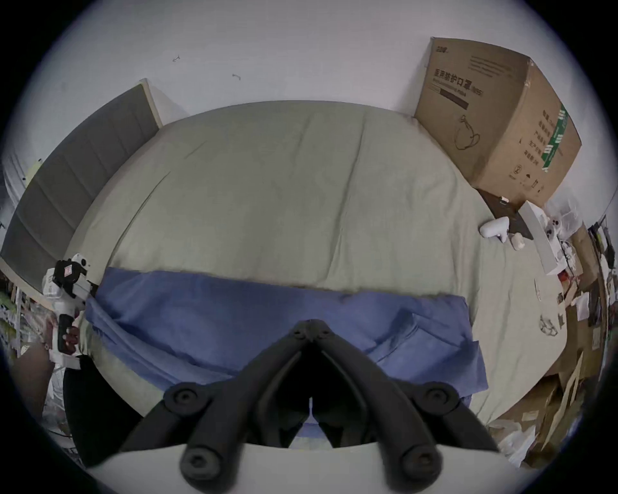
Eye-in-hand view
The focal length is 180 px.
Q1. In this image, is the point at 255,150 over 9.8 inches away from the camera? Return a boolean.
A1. true

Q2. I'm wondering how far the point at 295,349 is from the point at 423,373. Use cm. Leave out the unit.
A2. 22

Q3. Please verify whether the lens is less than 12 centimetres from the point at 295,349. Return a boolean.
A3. true

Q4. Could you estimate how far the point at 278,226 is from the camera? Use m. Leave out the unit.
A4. 0.30

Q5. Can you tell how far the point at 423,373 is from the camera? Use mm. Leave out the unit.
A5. 173

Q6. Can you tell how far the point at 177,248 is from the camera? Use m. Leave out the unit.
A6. 0.27

